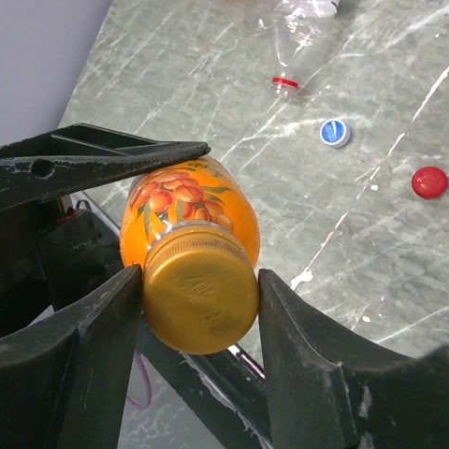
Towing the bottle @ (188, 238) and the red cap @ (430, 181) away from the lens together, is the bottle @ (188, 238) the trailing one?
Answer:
yes
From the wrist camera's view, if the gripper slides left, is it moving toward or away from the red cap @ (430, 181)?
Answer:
away from
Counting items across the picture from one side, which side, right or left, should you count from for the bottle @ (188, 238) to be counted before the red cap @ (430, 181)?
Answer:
left
